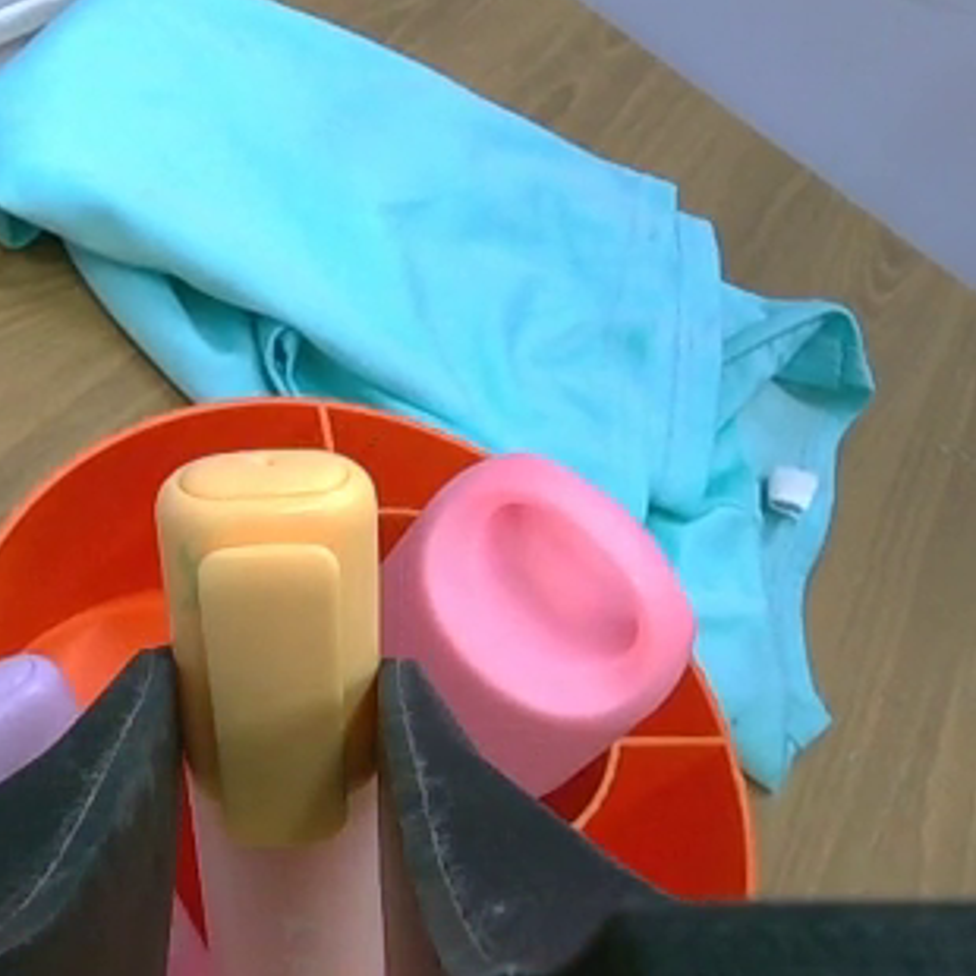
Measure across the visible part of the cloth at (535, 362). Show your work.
Actual size ≈ 31.0 cm
Edges: (46, 29), (816, 553)
Size in pixels = √((816 − 46)² + (553 − 29)²) = 931 px
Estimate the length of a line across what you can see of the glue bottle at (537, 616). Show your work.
Actual size ≈ 4.0 cm
Edges: (429, 505), (640, 722)
Size in pixels = √((640 − 429)² + (722 − 505)²) = 303 px
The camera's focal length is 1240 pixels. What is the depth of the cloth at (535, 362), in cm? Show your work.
Depth = focal length × actual size / size in pixels = 1240 × 31.0 / 931 = 41.3 cm
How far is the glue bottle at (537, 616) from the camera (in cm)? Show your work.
Depth = focal length × actual size / size in pixels = 1240 × 4.0 / 303 = 16.4 cm
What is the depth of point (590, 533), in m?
0.163
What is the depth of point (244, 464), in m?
0.134
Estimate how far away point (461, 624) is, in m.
0.161
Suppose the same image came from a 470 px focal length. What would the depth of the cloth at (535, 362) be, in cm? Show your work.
Depth = focal length × actual size / size in pixels = 470 × 31.0 / 931 = 15.6 cm
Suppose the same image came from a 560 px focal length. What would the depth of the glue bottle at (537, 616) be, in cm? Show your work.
Depth = focal length × actual size / size in pixels = 560 × 4.0 / 303 = 7.4 cm
